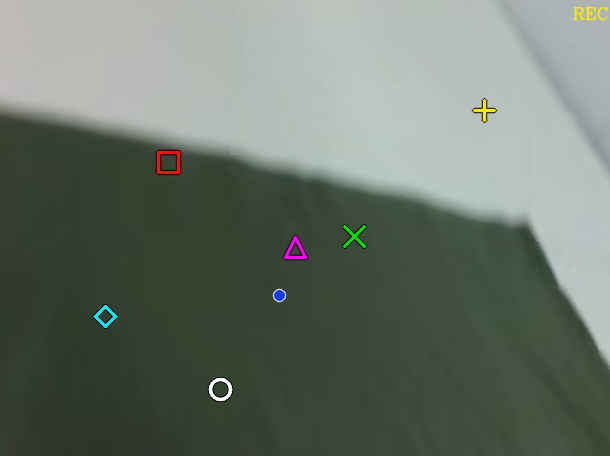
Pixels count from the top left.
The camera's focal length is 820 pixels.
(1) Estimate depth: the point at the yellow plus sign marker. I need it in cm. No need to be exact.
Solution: Somewhere near 85cm.
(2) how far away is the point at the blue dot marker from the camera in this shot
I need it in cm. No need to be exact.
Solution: Around 43cm.
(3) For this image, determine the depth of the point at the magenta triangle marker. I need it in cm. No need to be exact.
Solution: Close to 47cm.
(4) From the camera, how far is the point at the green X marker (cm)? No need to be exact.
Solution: Around 52cm.
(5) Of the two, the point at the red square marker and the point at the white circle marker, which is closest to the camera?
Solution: The closer one is the point at the white circle marker.
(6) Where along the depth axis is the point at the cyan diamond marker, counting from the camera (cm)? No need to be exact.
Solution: Roughly 34cm from the viewpoint.
